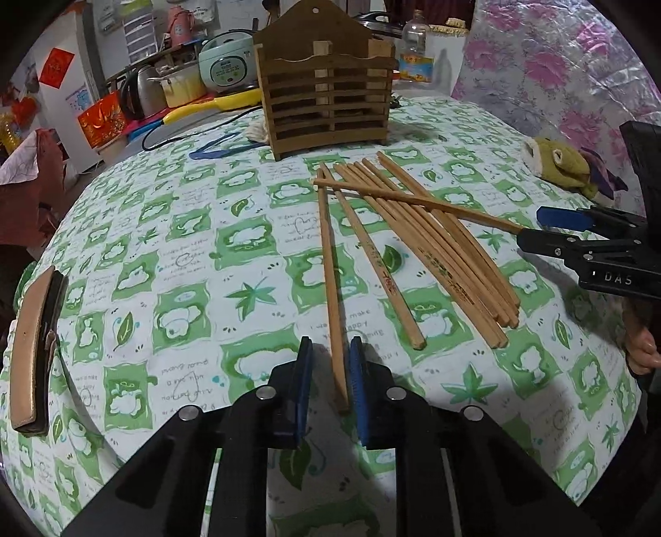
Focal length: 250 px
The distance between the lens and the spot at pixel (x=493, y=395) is 103 millimetres.
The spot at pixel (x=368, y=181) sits 211 millimetres from the camera.
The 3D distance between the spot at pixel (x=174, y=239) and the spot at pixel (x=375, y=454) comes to 203 millimetres.
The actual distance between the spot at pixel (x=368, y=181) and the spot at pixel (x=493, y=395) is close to 190 millimetres.
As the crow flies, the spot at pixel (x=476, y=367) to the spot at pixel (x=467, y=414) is 64 millimetres.
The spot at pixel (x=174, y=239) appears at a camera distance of 177 millimetres.
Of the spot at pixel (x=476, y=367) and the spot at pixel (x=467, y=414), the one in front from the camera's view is the spot at pixel (x=467, y=414).
